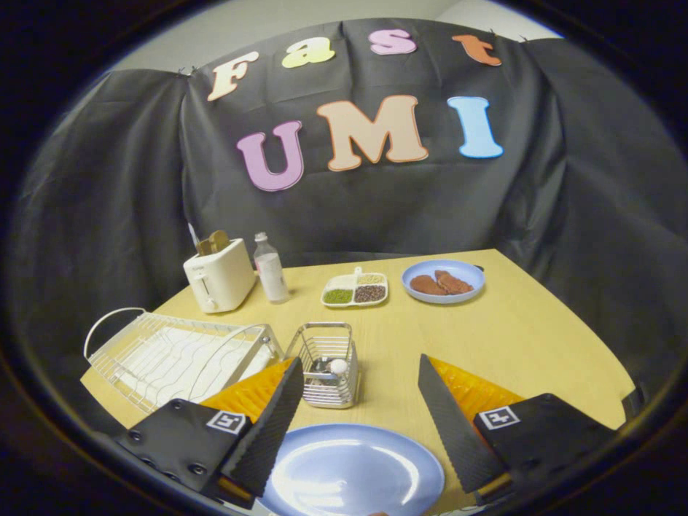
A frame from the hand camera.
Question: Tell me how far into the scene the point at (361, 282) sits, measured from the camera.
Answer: 0.587 m

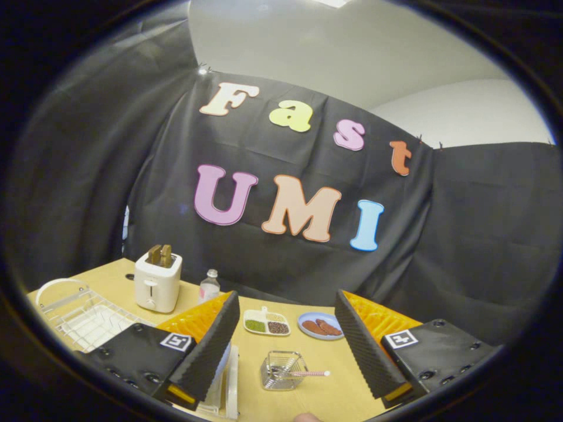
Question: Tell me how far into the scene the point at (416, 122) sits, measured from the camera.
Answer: 1.416 m

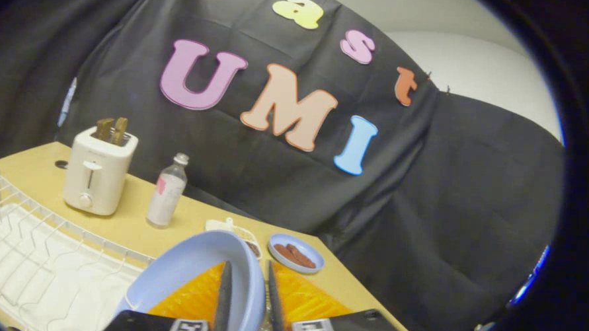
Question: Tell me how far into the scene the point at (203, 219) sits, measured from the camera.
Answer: 0.570 m

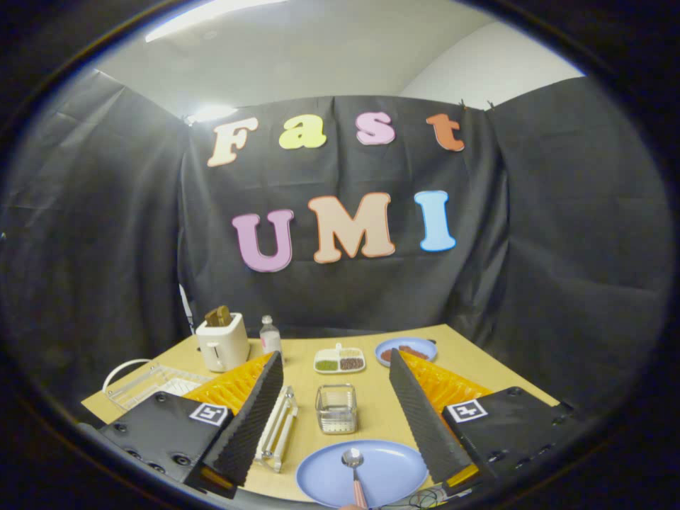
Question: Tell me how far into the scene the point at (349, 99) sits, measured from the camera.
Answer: 0.991 m

